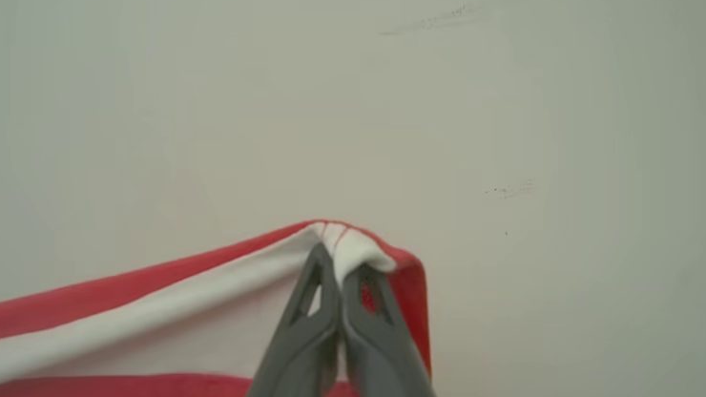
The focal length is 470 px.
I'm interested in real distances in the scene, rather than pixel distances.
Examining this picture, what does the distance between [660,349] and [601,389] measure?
47mm

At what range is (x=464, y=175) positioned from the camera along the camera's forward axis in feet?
1.084

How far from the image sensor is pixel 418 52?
33.3cm

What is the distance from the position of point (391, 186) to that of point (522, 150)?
0.309 ft

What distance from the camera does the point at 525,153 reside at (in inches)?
12.69

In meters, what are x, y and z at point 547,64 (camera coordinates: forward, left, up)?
(0.315, -0.131, 0.091)

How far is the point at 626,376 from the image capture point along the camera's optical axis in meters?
0.311

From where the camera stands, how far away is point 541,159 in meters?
0.320

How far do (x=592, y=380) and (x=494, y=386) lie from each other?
6.6cm

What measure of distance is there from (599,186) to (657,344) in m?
0.112

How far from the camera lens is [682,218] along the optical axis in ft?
0.986

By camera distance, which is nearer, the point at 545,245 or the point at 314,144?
the point at 545,245

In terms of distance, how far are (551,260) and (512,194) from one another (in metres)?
0.052

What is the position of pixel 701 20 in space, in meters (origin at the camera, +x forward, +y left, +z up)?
(0.292, -0.222, 0.114)

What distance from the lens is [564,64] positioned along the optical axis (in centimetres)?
31.3

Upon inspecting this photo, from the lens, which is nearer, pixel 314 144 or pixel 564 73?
pixel 564 73

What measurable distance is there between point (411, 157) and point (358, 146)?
4.0cm

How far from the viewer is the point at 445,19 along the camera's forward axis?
327 millimetres

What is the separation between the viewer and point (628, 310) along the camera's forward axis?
1.014 feet

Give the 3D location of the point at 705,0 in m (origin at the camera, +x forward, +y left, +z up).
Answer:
(0.291, -0.224, 0.126)
